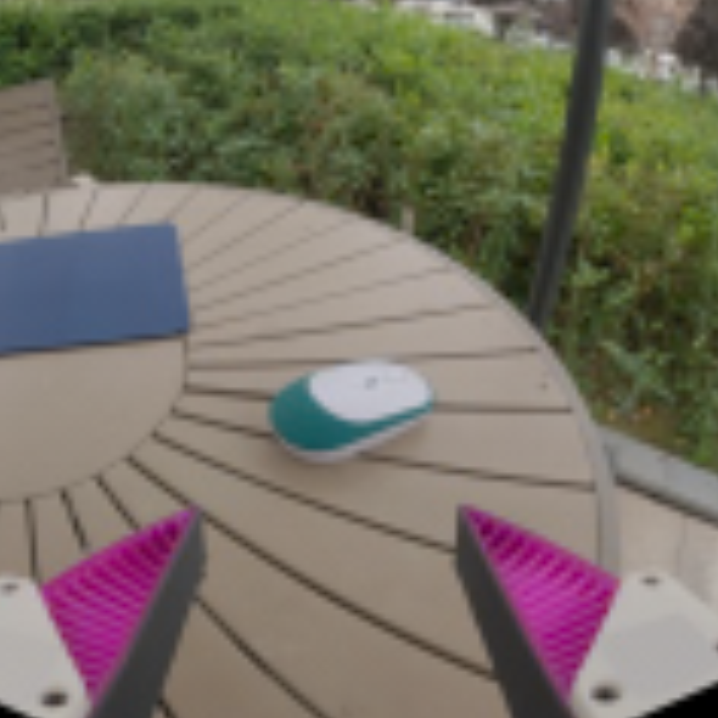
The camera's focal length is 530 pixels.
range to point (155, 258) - 462 mm
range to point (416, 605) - 229 mm
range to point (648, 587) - 98 mm
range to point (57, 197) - 577 mm
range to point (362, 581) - 238 mm
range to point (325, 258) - 502 mm
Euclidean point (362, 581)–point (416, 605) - 29 mm
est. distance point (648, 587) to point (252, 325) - 345 mm
